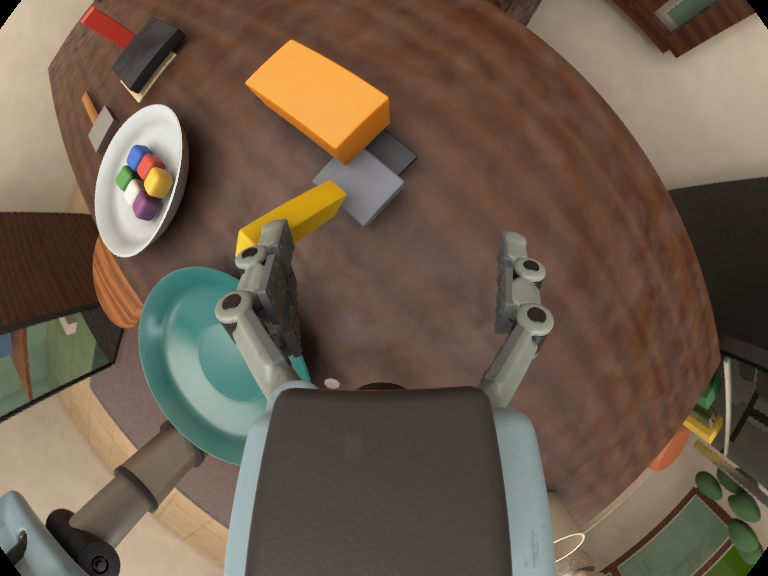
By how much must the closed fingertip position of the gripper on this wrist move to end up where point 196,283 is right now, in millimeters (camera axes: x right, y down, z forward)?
(-191, 16, 91)

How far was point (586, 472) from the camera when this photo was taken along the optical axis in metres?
0.282

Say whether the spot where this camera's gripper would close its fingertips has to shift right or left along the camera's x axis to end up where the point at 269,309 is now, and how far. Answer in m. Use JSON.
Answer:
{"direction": "left", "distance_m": 0.046}

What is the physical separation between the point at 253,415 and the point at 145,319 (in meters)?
0.163

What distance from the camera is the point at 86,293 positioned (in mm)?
904

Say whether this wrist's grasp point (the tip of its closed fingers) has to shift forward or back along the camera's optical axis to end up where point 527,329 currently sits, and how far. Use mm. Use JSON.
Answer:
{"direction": "back", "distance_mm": 57}

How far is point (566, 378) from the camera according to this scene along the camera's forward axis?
0.856 feet

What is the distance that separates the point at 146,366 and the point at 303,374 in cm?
20.4

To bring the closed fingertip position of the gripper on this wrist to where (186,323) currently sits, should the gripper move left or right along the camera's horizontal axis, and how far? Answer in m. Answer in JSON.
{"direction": "left", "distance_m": 0.224}

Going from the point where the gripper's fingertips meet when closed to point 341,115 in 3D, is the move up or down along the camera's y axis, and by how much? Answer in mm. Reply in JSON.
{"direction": "up", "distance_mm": 99}

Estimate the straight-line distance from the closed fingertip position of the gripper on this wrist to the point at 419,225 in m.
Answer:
0.111

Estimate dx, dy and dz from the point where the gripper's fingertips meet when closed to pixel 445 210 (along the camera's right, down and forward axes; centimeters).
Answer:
(5.2, -4.9, 9.9)

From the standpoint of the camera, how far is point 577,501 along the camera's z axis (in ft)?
0.958

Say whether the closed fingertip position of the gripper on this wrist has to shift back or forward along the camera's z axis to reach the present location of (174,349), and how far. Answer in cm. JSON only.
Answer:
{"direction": "forward", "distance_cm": 11.4}

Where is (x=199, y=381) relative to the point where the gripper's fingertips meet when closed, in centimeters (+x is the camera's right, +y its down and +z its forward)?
(-22.3, 13.2, 12.4)

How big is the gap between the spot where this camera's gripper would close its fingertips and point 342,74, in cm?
14.1

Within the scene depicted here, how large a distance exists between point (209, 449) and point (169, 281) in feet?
0.642

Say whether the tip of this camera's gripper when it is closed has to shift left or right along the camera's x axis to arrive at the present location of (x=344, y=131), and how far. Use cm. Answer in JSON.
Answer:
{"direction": "left", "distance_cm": 3.1}

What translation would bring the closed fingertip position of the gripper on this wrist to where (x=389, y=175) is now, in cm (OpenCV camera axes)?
(0.0, -6.9, 6.8)

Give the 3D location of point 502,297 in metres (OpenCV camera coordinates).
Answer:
(0.047, 0.004, 0.105)
